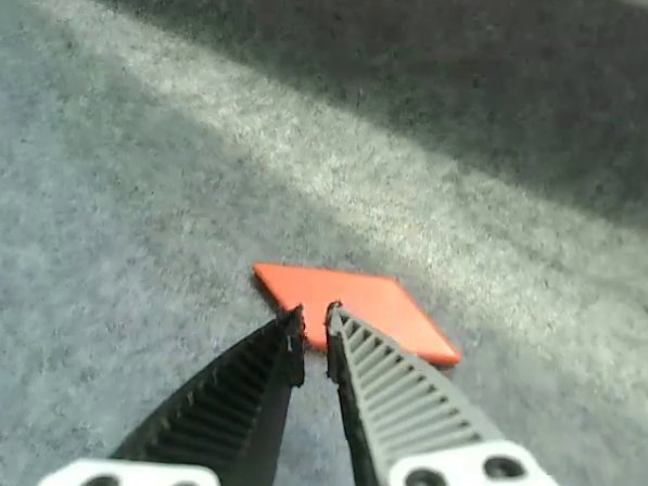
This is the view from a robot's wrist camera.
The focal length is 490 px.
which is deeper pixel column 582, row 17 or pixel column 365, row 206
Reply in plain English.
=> Between pixel column 582, row 17 and pixel column 365, row 206, the more distant from the lens is pixel column 582, row 17.
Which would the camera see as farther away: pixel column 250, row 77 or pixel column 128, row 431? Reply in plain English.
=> Looking at pixel column 250, row 77 and pixel column 128, row 431, the one further back is pixel column 250, row 77.
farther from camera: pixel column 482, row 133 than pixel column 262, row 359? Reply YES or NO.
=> YES
